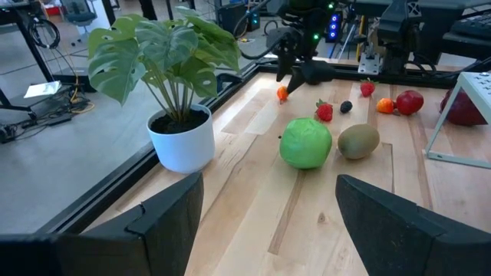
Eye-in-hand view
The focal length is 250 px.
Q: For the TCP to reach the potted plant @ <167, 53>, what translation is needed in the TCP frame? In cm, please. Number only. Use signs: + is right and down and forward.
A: -9.8, -5.3, +18.8
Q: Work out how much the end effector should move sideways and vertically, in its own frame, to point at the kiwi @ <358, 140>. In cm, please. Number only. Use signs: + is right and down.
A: +15.8, +7.4
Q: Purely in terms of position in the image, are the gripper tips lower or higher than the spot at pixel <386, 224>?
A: higher
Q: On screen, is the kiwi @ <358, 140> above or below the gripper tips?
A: above
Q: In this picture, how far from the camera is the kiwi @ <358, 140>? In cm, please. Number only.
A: 37.7
